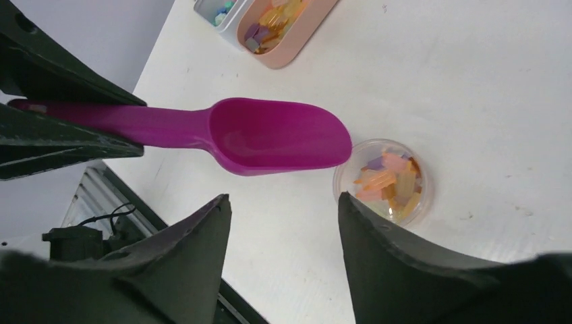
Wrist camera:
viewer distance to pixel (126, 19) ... 0.628 m
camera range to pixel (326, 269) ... 0.324 m
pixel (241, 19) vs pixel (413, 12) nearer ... Pixel (413, 12)
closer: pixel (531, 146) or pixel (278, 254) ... Pixel (531, 146)
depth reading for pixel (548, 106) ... 0.253 m
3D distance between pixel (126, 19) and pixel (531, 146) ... 0.740 m
